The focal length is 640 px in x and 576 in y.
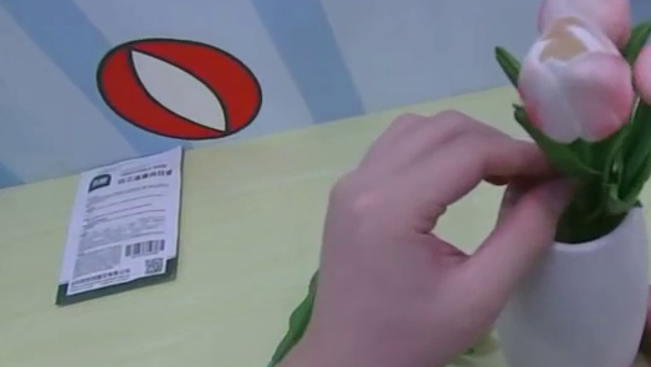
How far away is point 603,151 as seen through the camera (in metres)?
0.24

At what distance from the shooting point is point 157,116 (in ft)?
2.17

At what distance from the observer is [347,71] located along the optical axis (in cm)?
61.9

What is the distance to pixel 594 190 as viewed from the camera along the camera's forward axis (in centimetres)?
24.4

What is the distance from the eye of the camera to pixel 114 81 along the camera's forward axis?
0.62m

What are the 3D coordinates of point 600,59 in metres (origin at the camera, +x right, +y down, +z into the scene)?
(0.080, -0.040, 0.177)

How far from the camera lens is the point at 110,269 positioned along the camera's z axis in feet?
2.01

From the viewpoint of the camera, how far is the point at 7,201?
730 mm

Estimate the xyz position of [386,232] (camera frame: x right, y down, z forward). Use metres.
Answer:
(0.022, 0.019, 0.227)

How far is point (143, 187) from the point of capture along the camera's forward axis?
0.67 metres

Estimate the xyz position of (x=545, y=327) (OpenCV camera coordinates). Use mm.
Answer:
(106, 77, 297)

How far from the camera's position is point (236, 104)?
25.48 inches
